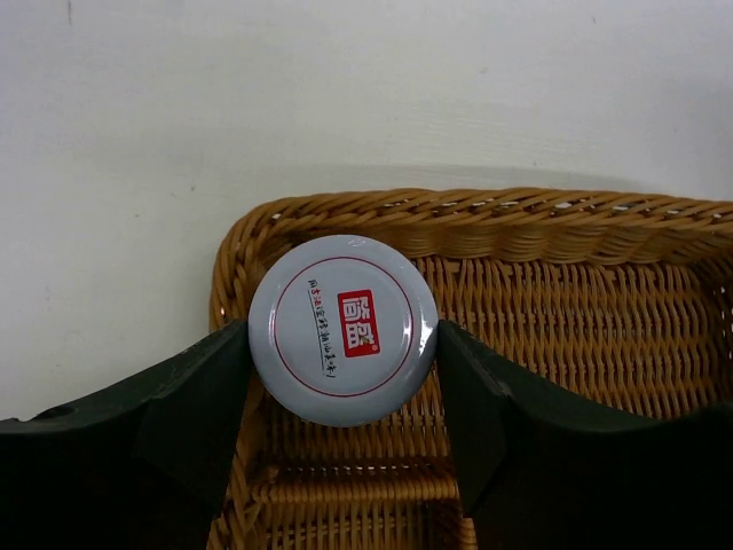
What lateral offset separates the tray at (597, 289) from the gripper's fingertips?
Right 0.144 metres

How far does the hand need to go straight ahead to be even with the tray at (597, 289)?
0.078 metres

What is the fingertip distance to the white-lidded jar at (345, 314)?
0.016 metres

